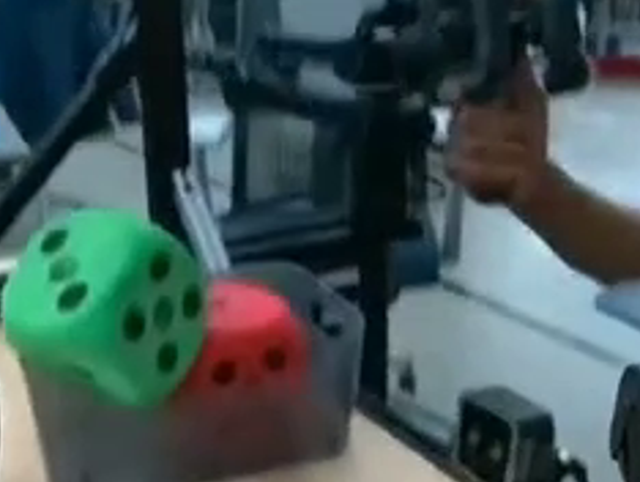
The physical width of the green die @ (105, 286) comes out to 10 centimeters.
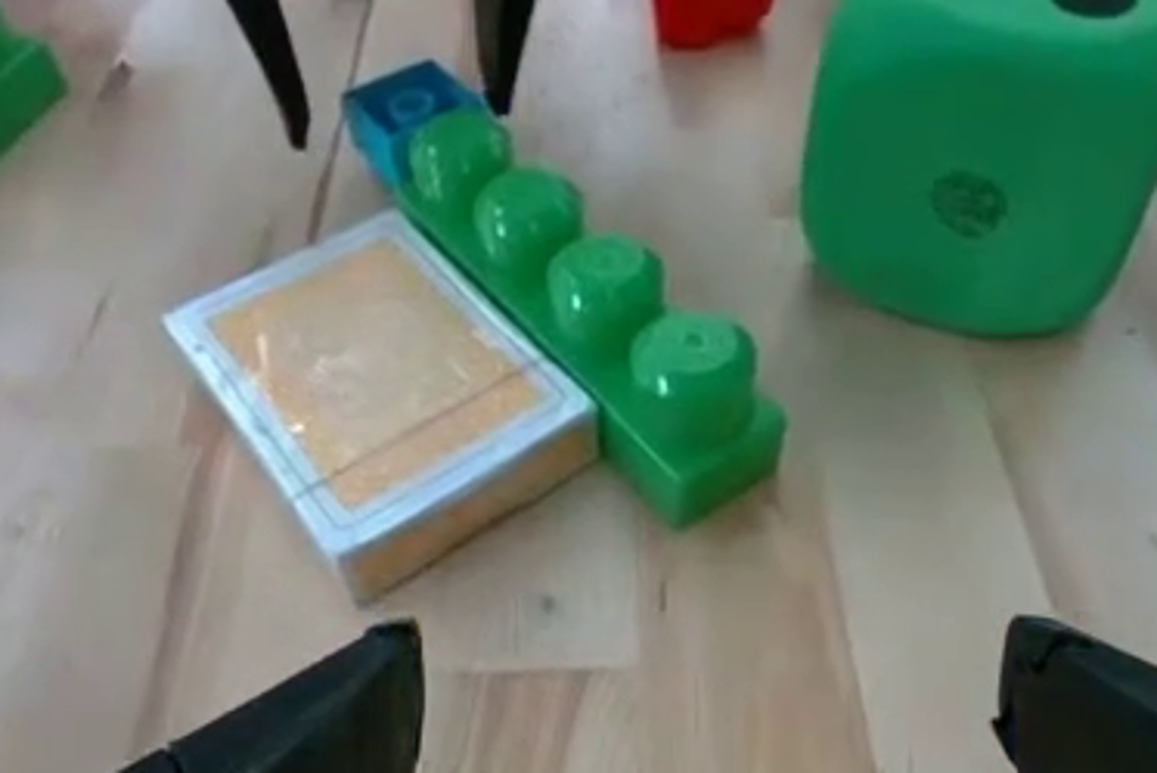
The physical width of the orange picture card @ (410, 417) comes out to 6 centimeters.
